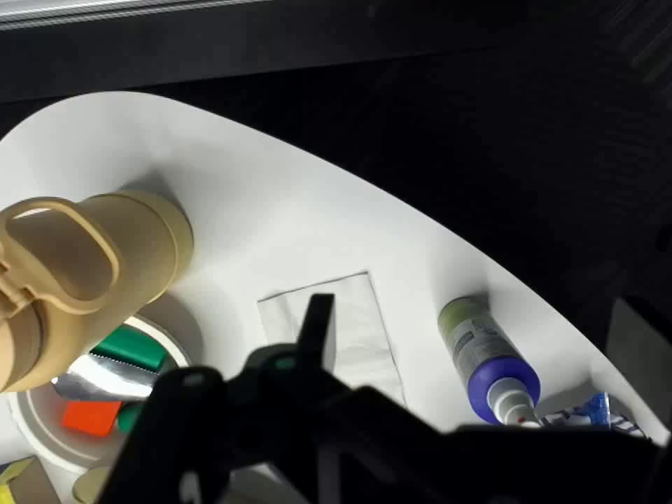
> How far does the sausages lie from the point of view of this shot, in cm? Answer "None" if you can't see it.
None
> Where in the image can you see a napkin? Answer "None" if you can't see it.
<360, 330>
> Calculate the distance from the point at <407, 472> to the point at <29, 338>. In cm, please.
About 24.3cm.
